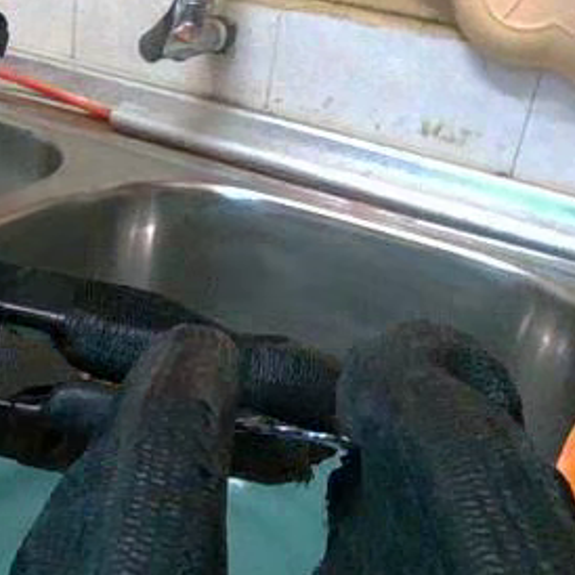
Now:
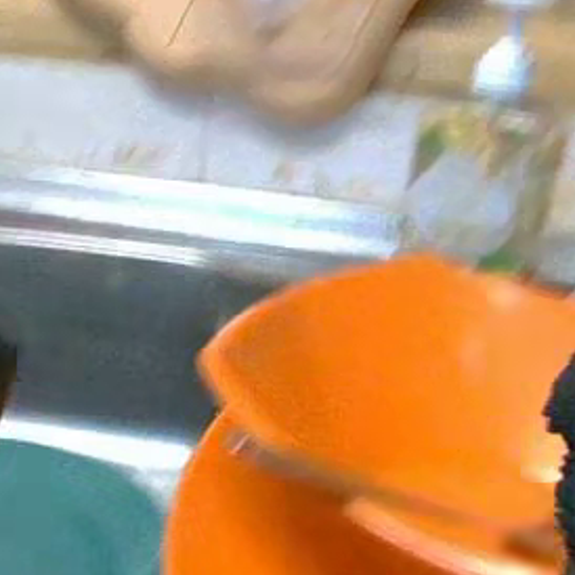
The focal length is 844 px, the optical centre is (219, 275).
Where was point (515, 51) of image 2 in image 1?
out of view
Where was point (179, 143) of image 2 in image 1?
[495, 127]
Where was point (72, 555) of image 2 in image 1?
hidden
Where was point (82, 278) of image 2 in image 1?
[369, 260]
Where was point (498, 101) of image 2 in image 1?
out of view
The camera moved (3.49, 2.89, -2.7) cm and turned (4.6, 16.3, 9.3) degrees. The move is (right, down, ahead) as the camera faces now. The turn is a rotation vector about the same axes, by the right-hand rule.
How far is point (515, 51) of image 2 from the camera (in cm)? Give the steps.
In image 1: out of view, so can't triangulate
Estimated depth ≈ 45.9 cm
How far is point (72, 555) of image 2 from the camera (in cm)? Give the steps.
In image 1: hidden, so can't triangulate
Estimated depth ≈ 38.7 cm
